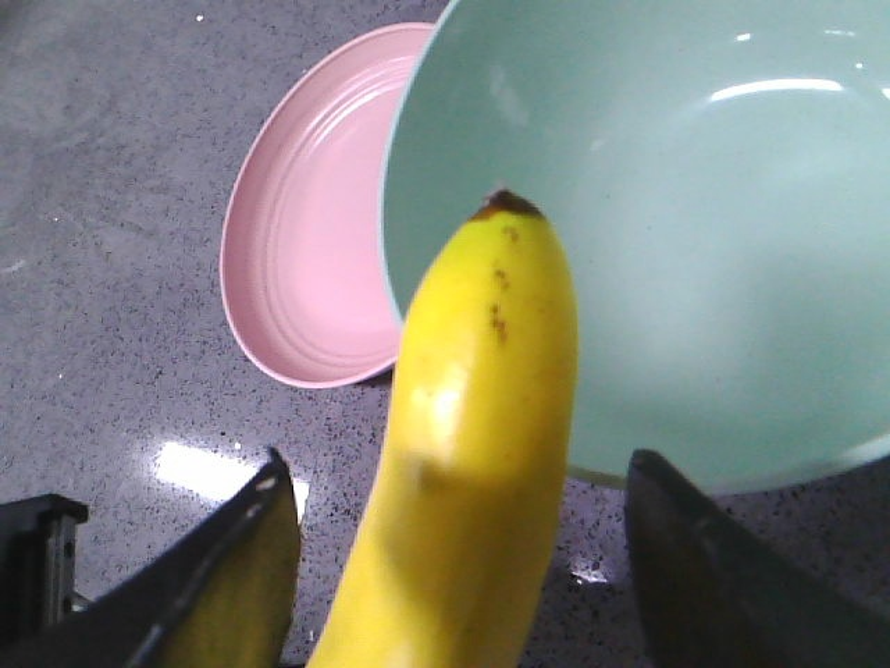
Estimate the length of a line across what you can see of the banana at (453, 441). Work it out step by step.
True size ≈ 3.5 cm
Edge pixels: (389, 423), (565, 474)
Size in pixels = √((565 − 389)² + (474 − 423)²) = 183 px
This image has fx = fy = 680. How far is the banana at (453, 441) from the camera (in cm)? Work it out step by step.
Depth = focal length × true size ÷ size in pixels = 680 × 3.5 ÷ 183 = 13.0 cm
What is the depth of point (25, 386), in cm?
58.1
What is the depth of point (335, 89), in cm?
40.5
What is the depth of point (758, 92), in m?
0.26
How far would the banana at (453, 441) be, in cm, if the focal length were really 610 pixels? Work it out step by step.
Depth = focal length × true size ÷ size in pixels = 610 × 3.5 ÷ 183 = 11.7 cm
